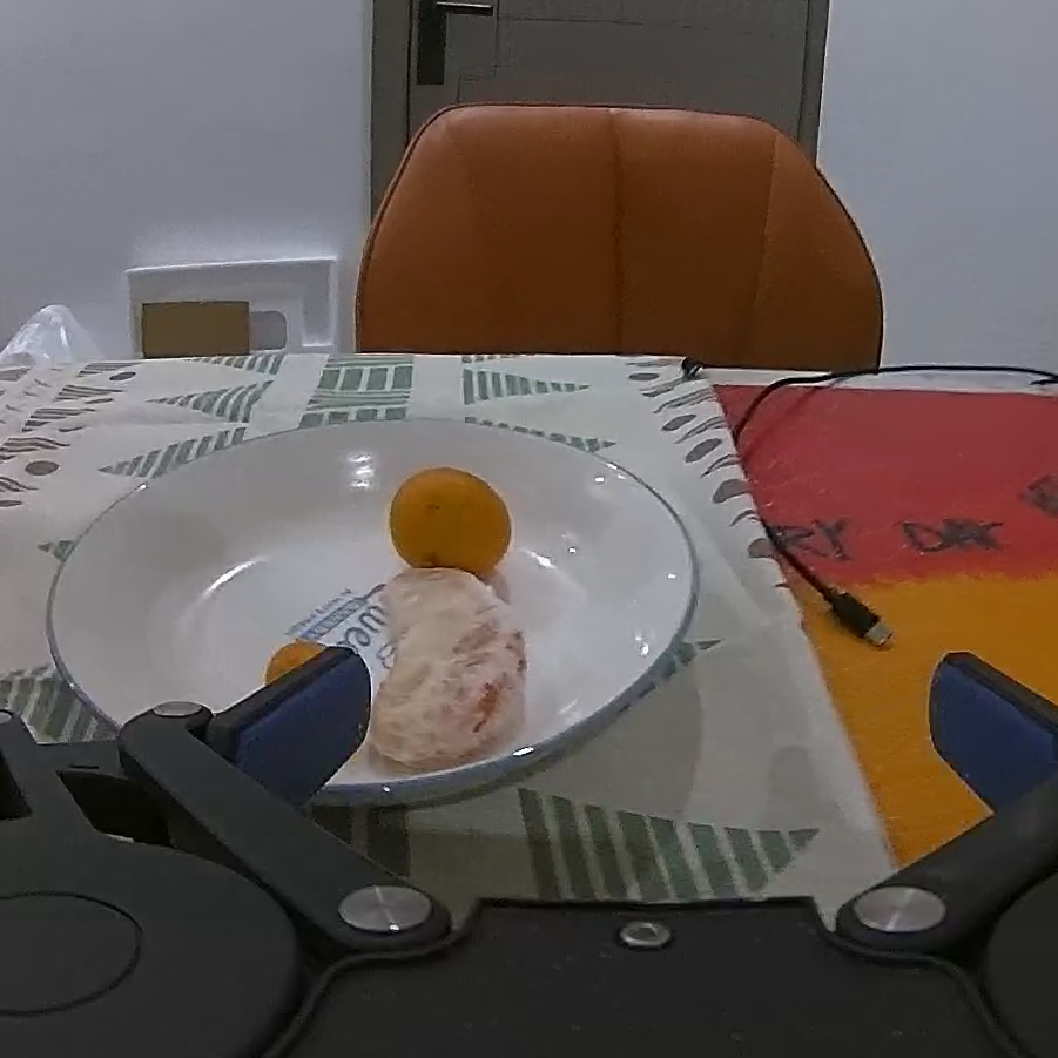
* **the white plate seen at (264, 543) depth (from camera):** 31.2cm.
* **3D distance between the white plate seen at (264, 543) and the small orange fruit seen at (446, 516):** 8.1cm.
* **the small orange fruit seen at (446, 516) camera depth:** 29.2cm.
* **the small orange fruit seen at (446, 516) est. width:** 4.4cm.
